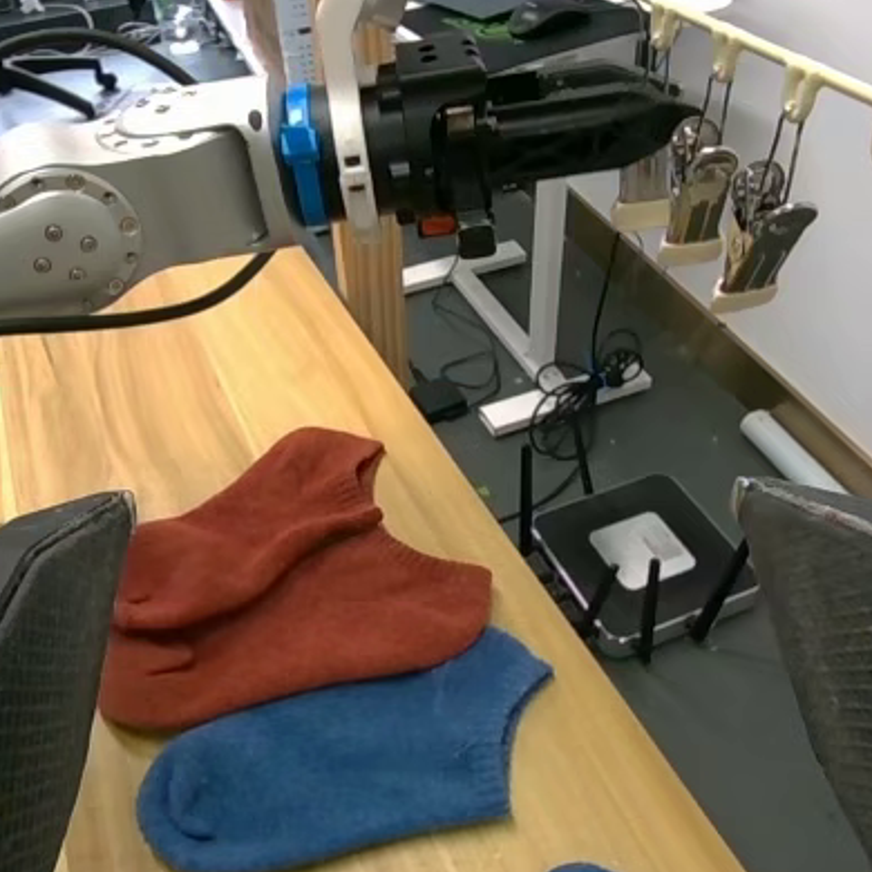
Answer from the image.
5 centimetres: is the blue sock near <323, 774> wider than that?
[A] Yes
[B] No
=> [A]
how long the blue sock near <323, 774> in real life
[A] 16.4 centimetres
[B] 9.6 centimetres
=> [A]
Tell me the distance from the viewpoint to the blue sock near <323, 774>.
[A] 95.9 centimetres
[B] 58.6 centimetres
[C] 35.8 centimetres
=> [C]
